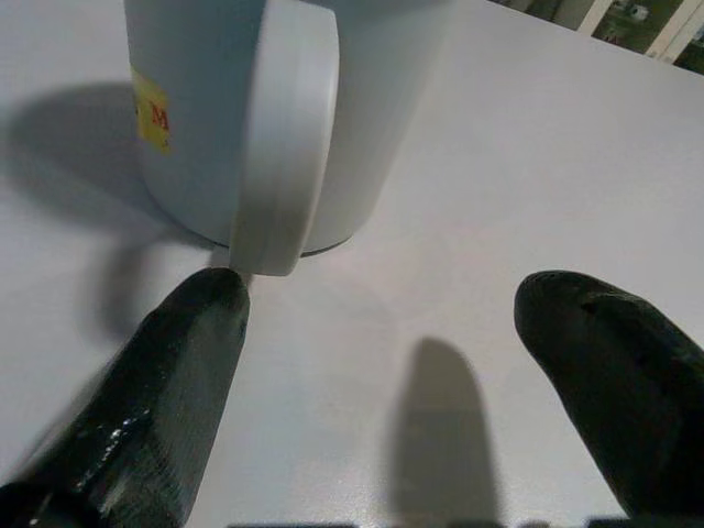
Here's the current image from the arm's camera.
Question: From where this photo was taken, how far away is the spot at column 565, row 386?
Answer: 8.7 cm

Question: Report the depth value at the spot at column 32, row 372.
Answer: 9.2 cm

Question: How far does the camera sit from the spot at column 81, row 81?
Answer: 16.3 cm

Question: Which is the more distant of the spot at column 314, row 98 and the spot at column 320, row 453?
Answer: the spot at column 320, row 453

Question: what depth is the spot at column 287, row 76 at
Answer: 6.7 cm

